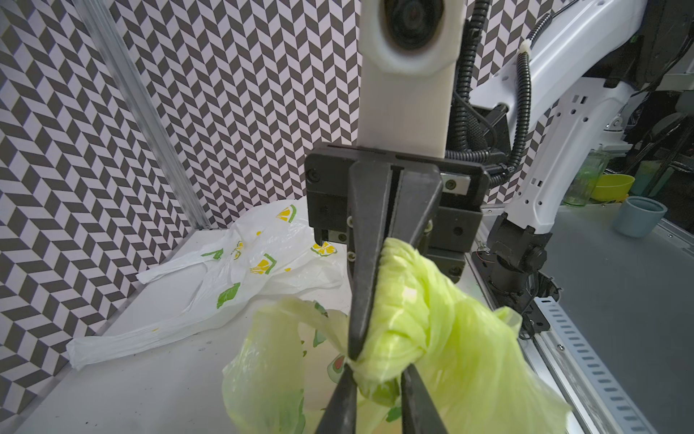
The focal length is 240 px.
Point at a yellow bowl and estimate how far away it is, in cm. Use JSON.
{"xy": [613, 186], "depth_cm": 66.3}
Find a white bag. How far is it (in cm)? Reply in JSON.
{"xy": [266, 258], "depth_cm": 50.2}
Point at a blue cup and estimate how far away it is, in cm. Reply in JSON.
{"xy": [642, 211], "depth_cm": 53.8}
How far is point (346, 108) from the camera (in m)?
0.56
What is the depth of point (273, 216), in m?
0.56
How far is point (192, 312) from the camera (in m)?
0.44
